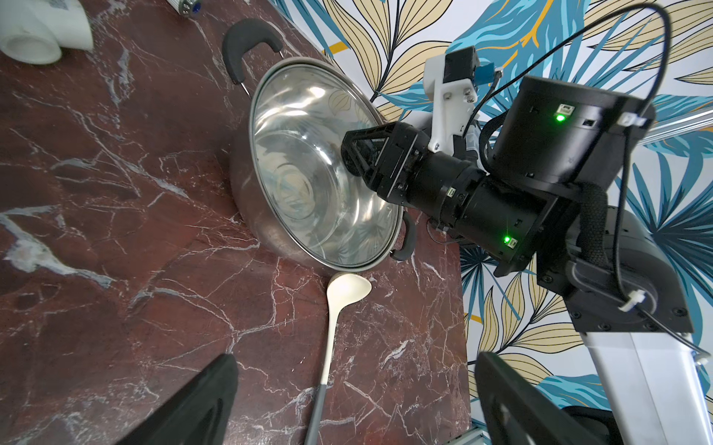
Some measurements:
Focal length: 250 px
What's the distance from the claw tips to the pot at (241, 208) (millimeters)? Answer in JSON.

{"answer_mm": 241}

